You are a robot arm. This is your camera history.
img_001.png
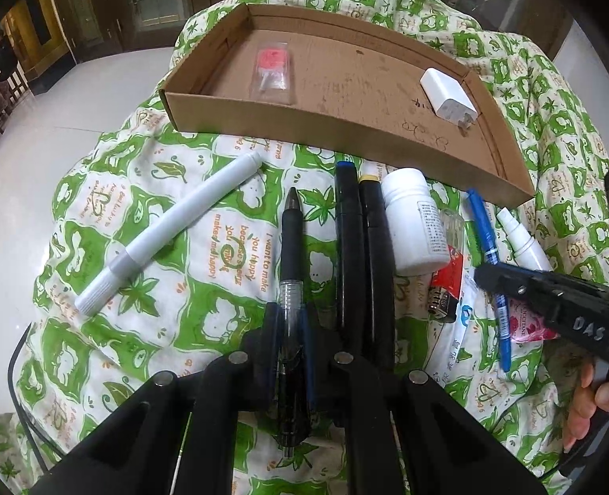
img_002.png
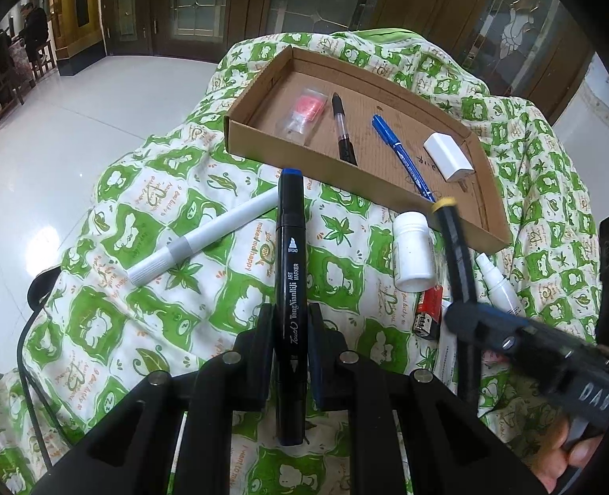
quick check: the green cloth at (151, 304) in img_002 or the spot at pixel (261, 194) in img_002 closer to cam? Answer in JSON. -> {"value": "green cloth at (151, 304) in img_002"}
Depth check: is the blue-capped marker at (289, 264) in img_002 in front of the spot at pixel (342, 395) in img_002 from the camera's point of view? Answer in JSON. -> {"value": false}
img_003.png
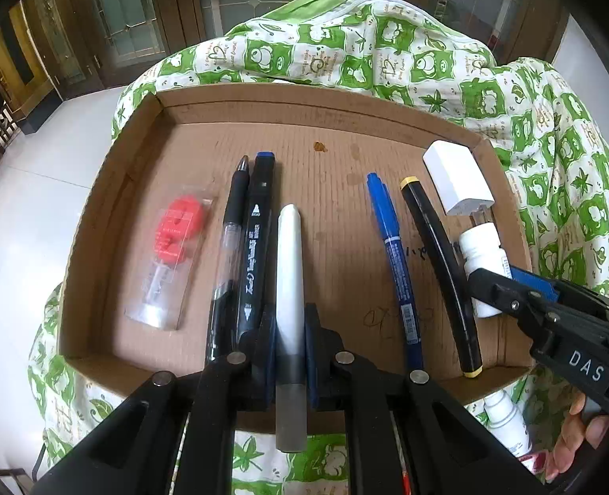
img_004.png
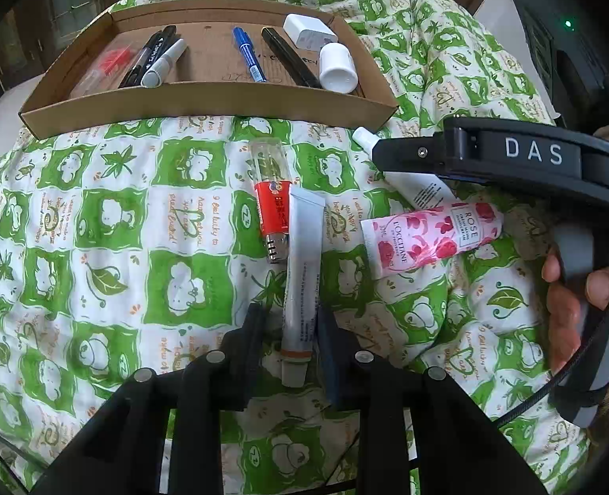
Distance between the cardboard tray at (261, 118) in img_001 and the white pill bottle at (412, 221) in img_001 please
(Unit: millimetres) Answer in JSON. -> {"value_mm": 99}
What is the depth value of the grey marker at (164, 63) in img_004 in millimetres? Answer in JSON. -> {"value_mm": 97}
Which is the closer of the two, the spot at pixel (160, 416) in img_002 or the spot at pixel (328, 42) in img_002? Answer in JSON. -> {"value": "spot at pixel (160, 416) in img_002"}
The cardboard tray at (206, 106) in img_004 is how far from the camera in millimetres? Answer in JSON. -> {"value_mm": 132}
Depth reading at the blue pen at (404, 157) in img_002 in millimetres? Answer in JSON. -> {"value_mm": 228}
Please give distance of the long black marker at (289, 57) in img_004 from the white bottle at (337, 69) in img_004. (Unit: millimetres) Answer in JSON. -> {"value_mm": 48}
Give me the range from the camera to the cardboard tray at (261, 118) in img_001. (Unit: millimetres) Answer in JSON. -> {"value_mm": 122}
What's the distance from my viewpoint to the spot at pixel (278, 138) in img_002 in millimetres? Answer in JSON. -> {"value_mm": 156}
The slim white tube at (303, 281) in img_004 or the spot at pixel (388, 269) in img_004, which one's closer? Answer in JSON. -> {"value": "slim white tube at (303, 281) in img_004"}
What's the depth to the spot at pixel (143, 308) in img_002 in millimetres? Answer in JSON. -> {"value_mm": 109}
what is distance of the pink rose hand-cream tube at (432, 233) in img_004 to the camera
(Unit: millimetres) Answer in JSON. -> {"value_mm": 134}
